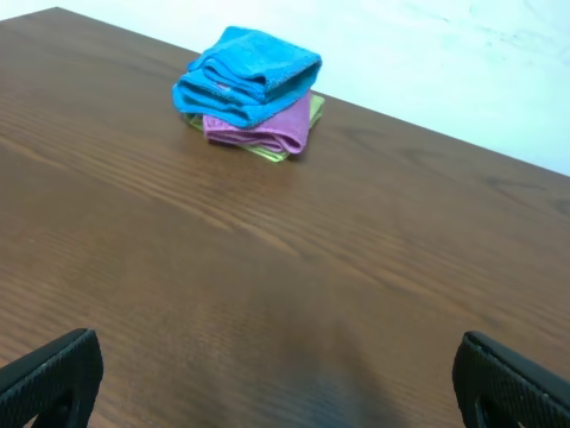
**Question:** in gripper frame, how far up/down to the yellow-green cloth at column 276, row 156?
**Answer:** Down by 5.9 centimetres.

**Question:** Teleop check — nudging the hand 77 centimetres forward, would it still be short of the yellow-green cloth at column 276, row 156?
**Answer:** No.

